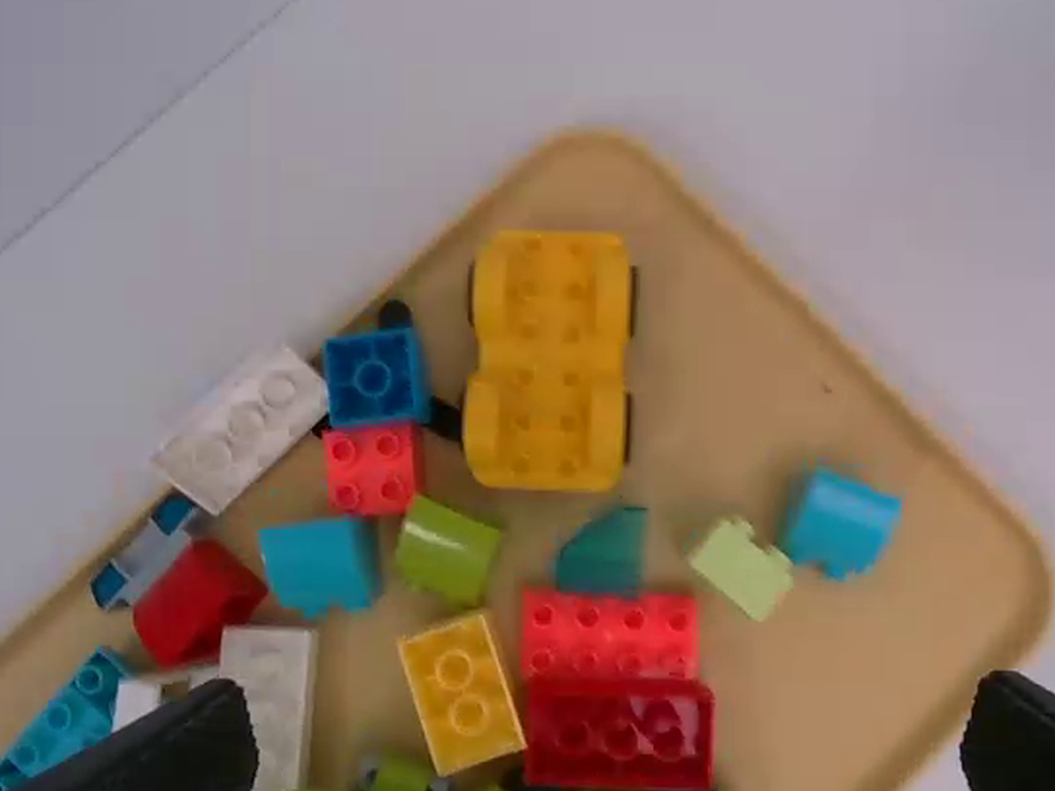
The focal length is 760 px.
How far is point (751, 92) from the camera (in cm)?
32.2
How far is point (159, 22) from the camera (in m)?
0.326
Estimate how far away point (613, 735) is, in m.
0.263
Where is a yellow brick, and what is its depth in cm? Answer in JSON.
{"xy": [460, 689], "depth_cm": 26.3}
